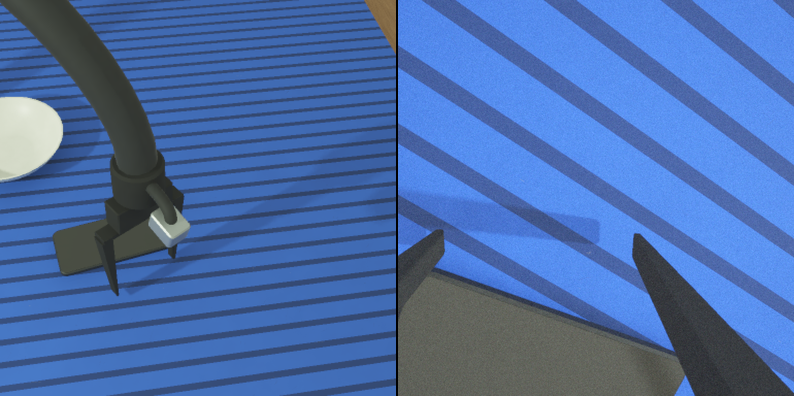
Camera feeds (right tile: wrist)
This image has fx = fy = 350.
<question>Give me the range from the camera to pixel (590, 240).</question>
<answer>18.1 centimeters</answer>
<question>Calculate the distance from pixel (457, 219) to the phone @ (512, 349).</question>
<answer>7.4 centimeters</answer>
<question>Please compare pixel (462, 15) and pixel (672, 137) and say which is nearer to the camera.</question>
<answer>pixel (462, 15)</answer>
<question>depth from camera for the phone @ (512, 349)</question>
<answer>18.0 centimeters</answer>
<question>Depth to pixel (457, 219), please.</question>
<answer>16.9 centimeters</answer>
